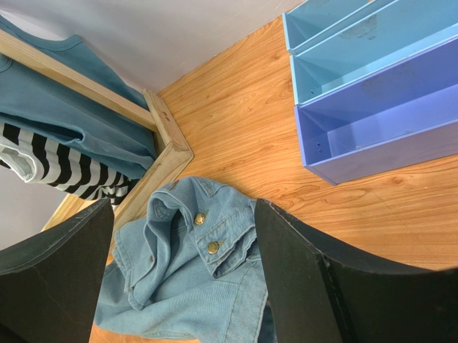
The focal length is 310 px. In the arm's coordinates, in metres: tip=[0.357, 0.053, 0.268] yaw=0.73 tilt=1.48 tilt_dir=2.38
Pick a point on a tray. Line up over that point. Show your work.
Tray: pixel (383, 43)
Where the gripper would land: (368, 284)
Error right in the image ≈ 0.104 m
Error up in the image ≈ 0.240 m
Image right, in the arm's axes = (cos(yaw), sin(yaw)) = (cos(0.73), sin(0.73)) = (0.745, 0.667)
Image up, in the arm's axes = (-sin(yaw), cos(yaw)) = (-0.667, 0.745)
Move = error right × image right + error up × image up = 0.104 × (0.745, 0.667) + 0.240 × (-0.667, 0.745) = (-0.083, 0.248) m
Goal = tip + move = (0.357, 0.053) + (-0.083, 0.248) = (0.274, 0.301) m
Length of the move = √((-0.083)² + 0.248²) = 0.262 m
Lined up before the move (within 0.02 m)? 0.262 ≥ 0.02, so no
